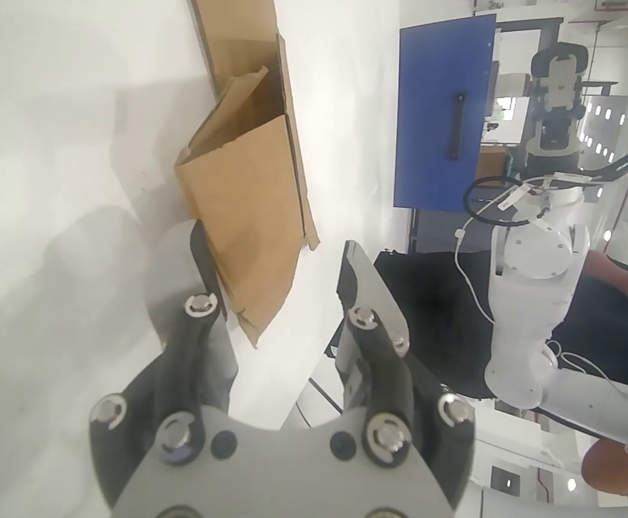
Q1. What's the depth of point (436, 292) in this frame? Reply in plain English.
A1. The scene depth at point (436, 292) is 828 millimeters.

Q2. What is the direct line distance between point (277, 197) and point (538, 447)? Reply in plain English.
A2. Measured in 3D, the distance from point (277, 197) to point (538, 447) is 6410 millimeters.

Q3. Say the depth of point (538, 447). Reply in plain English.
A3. The scene depth at point (538, 447) is 4535 millimeters.

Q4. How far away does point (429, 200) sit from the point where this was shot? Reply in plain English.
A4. Seen from the camera, point (429, 200) lies at a depth of 710 millimeters.

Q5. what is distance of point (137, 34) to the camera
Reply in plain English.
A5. In this image, the depth of point (137, 34) is roughly 106 millimeters.

